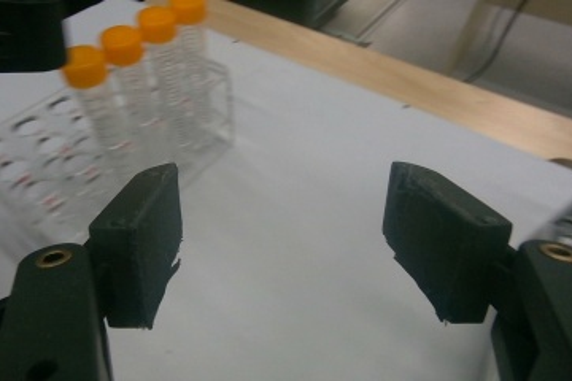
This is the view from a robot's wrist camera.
From the viewpoint of this photo, the orange cap at pixel (85, 69) is 15.6 cm away.
A grasp on the orange cap at pixel (85, 69) requires a jaw opening of about 1.9 cm.
